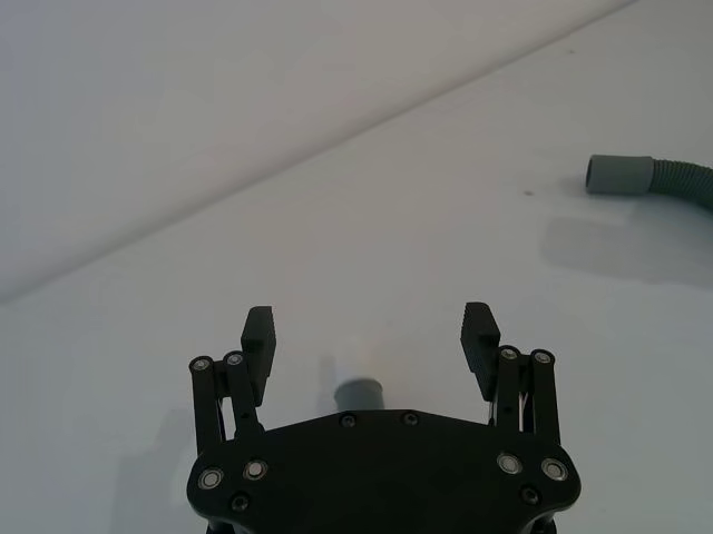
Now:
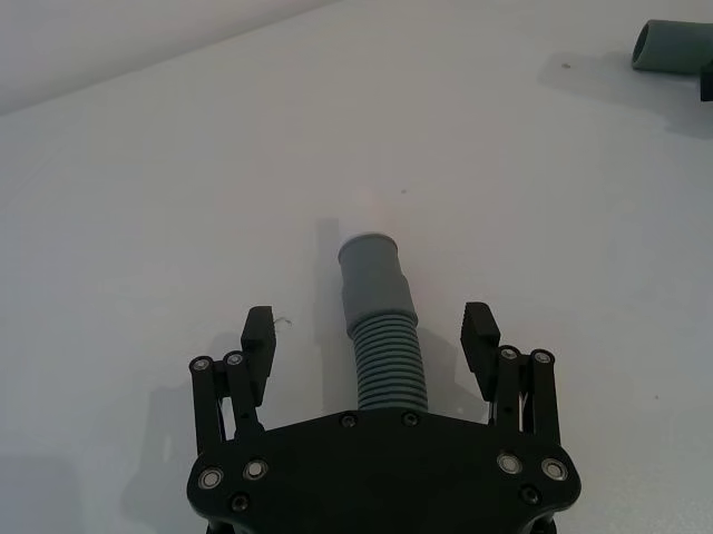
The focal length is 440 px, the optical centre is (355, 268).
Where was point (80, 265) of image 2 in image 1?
[127, 411]
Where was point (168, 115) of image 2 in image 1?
[195, 265]
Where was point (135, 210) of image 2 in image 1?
[170, 357]
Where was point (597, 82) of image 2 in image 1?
[556, 207]
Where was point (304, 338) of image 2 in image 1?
hidden
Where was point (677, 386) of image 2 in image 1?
[628, 505]
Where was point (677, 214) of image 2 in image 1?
[628, 333]
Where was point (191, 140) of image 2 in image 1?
[214, 289]
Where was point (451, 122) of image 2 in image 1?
[427, 263]
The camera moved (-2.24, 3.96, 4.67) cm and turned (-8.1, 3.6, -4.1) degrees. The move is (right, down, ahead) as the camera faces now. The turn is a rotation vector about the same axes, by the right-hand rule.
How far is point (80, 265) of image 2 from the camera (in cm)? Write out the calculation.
Match in image 1: (127, 411)
Lens distortion: small
Without the rotation = (127, 411) rotated by (8.1, -3.6, 4.1) degrees = (91, 331)
Disparity in y = 331 - 265 = 66 px
Pixels from centre = 331 - 268 = 63 px
Depth = (focal length * move down - pixels from centre * move ahead) / disparity = (440 * 3.96 - 63 * 4.67) / 66 = (1742.4 - 294.21) / 66 = 1448.19 / 66 = 21.9 cm
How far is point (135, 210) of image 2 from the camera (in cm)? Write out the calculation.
Match in image 1: (170, 357)
Lens distortion: small
Without the rotation = (170, 357) rotated by (8.1, -3.6, 4.1) degrees = (136, 281)
Disparity in y = 281 - 210 = 71 px
Pixels from centre = 281 - 268 = 13 px
Depth = (focal length * move down - pixels from centre * move ahead) / disparity = (440 * 3.96 - 13 * 4.67) / 71 = (1742.4 - 60.71) / 71 = 1681.69 / 71 = 23.7 cm
